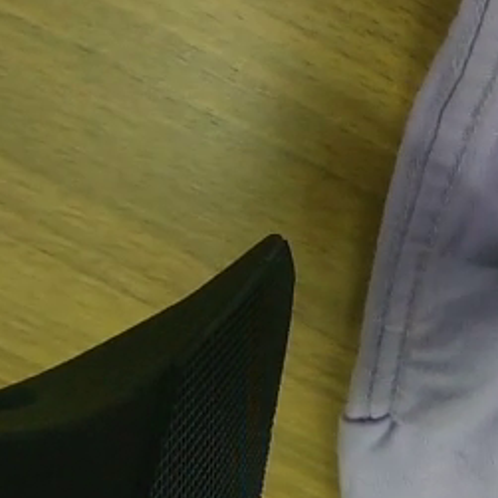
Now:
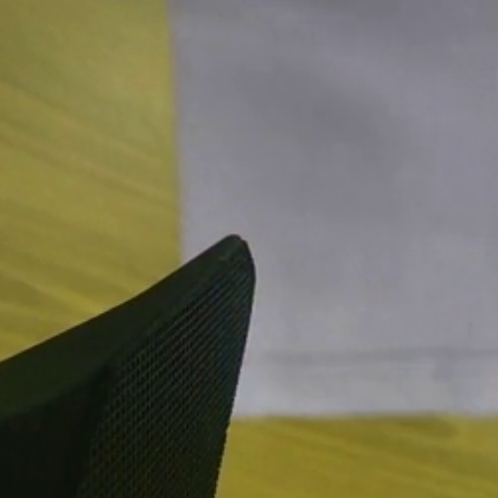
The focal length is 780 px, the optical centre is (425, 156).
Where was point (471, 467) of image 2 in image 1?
out of view
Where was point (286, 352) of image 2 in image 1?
out of view
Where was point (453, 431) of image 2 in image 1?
out of view
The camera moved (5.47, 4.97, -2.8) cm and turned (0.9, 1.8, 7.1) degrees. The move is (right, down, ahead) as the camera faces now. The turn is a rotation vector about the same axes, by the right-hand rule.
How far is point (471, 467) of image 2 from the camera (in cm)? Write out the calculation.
In image 1: out of view, so can't triangulate
Depth ≈ 23.7 cm
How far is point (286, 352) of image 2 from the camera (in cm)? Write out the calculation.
In image 1: out of view, so can't triangulate
Depth ≈ 21.9 cm
